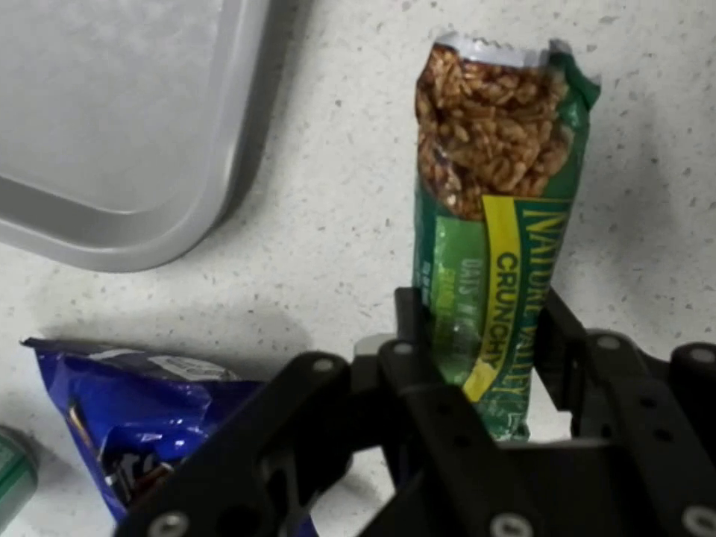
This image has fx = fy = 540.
Now find how far the grey tray seen at (117, 239) is from the green granola bar seen at (501, 142). Answer in centimeters.
Answer:
15.7 centimetres
is the grey tray seen at (117, 239) further away than 50 centimetres from cam
True or false?
Answer:
false
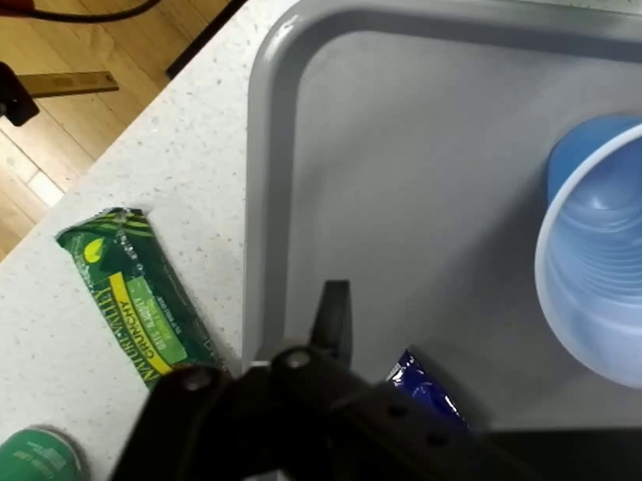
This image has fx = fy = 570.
Now find how far the blue cup seen at (619, 194) is from the grey tray seen at (400, 157). Answer in centimeters.
Answer:
11.2 centimetres
is the grey tray seen at (400, 157) further away than 40 centimetres from cam
True or false?
Answer:
false
